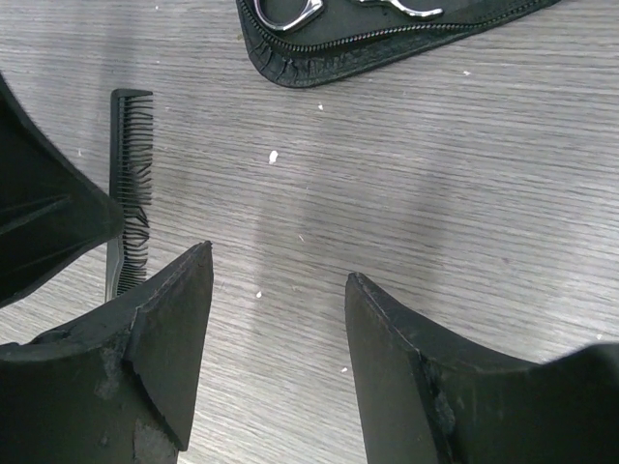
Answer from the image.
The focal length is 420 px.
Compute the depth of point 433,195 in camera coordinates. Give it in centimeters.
16.4 cm
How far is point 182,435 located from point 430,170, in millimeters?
125 mm
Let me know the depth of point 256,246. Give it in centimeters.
18.9 cm
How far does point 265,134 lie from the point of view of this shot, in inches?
7.2 in
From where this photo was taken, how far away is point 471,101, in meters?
0.158 m
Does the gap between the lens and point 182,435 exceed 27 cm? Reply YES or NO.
NO
